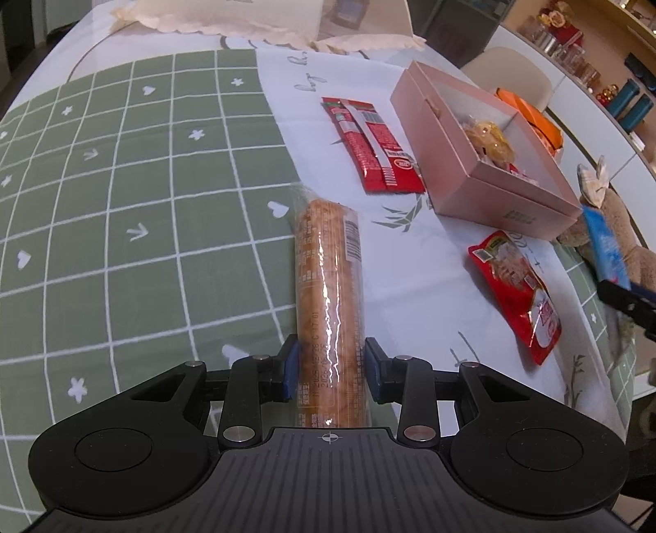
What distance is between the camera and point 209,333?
159 millimetres

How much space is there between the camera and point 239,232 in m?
0.20

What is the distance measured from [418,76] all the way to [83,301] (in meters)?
0.37

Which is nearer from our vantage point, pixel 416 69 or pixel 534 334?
pixel 534 334

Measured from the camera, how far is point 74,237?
15.5cm

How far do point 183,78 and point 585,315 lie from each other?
54.4 cm

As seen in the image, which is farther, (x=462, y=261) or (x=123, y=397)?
(x=462, y=261)

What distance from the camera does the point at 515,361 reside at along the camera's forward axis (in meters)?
0.21

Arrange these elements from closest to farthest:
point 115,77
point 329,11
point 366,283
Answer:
point 366,283 → point 115,77 → point 329,11

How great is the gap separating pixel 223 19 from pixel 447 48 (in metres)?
1.44

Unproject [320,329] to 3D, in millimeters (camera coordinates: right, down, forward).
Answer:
(-4, 27, 139)

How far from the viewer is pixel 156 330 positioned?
15.0 centimetres

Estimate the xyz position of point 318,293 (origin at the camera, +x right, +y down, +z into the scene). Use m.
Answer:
(-0.005, 0.011, 0.146)

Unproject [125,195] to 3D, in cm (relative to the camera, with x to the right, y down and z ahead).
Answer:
(-14.7, -5.4, 18.1)

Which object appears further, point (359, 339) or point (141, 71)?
point (141, 71)

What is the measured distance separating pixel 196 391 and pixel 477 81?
1.34 m

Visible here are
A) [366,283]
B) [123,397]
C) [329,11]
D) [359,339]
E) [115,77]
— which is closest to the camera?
[123,397]

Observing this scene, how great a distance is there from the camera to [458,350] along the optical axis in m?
0.20

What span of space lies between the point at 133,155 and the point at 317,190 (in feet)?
0.51

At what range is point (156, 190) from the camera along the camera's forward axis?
191mm

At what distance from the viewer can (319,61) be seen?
1.076ft

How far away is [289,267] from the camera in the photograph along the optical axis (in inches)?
7.61

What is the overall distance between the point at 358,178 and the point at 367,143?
0.144 ft
